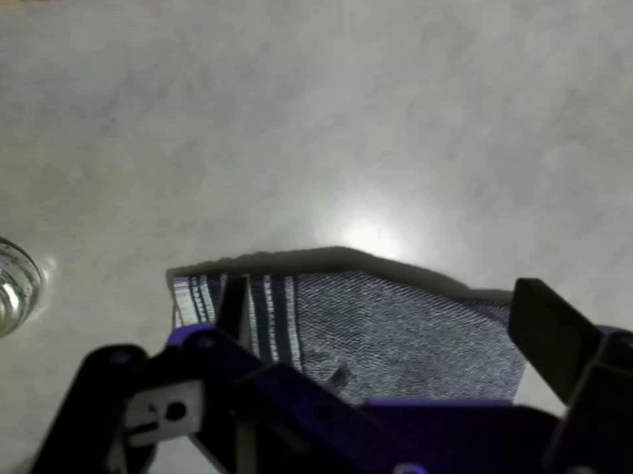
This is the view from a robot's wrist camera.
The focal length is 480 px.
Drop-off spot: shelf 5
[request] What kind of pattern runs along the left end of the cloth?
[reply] It has light and dark stripes running side by side.
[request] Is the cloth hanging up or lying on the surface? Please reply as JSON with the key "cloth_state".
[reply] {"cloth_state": "lying on the surface"}
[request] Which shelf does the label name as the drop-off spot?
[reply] The label names shelf 5.
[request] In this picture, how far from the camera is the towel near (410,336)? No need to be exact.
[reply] 47 cm
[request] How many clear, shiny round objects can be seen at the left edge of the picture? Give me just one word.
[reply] One
